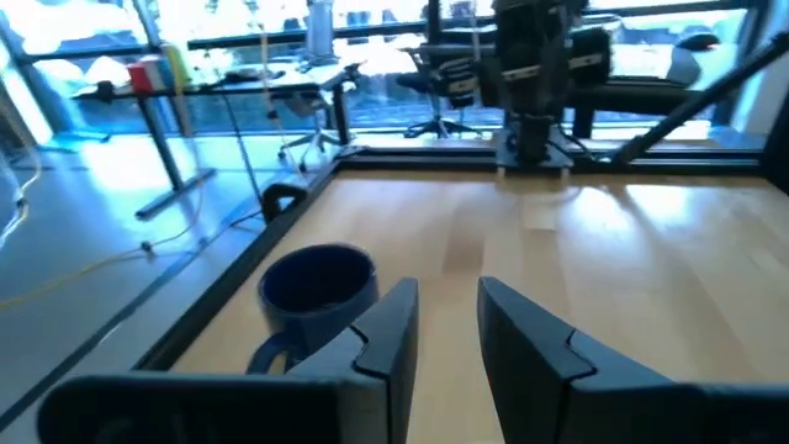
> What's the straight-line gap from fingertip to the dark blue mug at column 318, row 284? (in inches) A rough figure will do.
13 in in a straight line.
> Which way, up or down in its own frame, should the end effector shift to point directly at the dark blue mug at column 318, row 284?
It's down in the gripper's frame.
